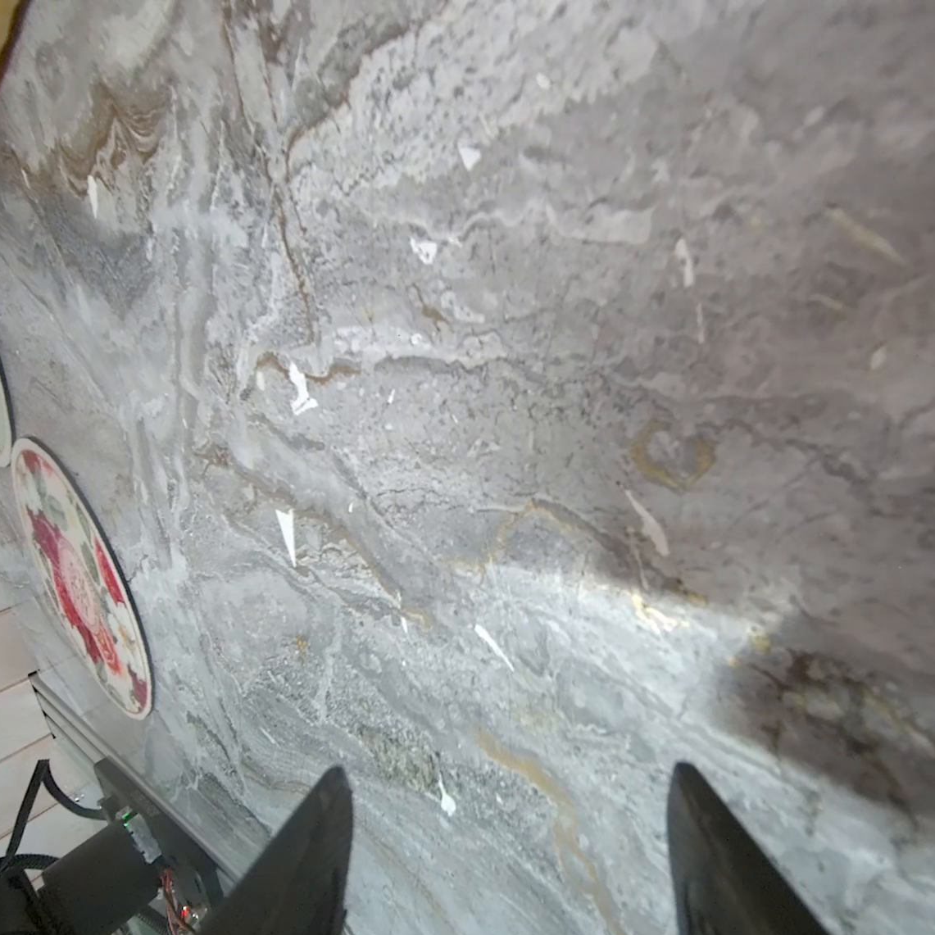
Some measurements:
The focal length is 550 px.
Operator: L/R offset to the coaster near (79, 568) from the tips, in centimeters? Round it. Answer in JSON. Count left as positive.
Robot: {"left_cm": 27}
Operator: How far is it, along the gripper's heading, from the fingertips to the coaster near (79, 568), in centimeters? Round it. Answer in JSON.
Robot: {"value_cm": 22}
